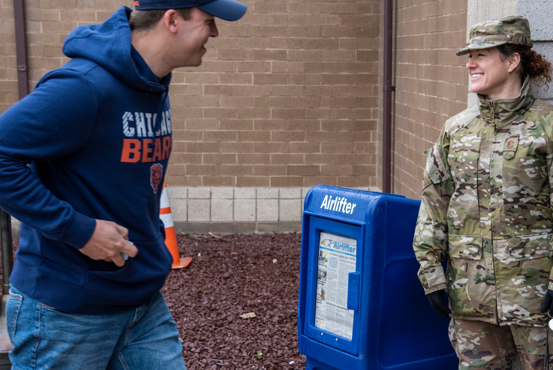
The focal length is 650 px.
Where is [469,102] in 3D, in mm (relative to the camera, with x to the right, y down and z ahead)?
(1051, -447, 3530)

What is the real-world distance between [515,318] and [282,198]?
16.1 ft

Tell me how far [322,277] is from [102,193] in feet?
4.41

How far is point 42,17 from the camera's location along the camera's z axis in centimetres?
714

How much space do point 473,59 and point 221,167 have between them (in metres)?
4.87

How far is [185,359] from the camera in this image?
14.7 ft

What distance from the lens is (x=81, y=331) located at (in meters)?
2.05

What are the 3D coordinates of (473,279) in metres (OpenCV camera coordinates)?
(0.84, 0.40, 2.78)

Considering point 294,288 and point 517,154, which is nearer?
point 517,154

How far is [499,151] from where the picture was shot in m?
2.69

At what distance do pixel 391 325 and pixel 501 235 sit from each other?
0.63 meters

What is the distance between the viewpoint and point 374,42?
7.26 meters

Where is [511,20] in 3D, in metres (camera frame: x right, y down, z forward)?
(1.00, -0.70, 2.76)

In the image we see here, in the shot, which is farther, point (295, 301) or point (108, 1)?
point (108, 1)

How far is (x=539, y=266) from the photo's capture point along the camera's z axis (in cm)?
267

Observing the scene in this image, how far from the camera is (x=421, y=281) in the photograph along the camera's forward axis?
2805mm

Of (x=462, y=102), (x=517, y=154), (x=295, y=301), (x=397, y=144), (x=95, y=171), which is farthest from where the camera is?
(x=397, y=144)

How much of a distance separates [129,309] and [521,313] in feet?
5.19

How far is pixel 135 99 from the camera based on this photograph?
210 cm

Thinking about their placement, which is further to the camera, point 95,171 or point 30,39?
point 30,39

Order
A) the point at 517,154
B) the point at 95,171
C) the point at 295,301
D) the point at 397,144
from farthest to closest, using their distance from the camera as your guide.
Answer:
the point at 397,144
the point at 295,301
the point at 517,154
the point at 95,171

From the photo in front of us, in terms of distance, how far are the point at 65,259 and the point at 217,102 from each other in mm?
5430

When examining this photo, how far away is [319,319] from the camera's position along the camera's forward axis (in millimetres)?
3104
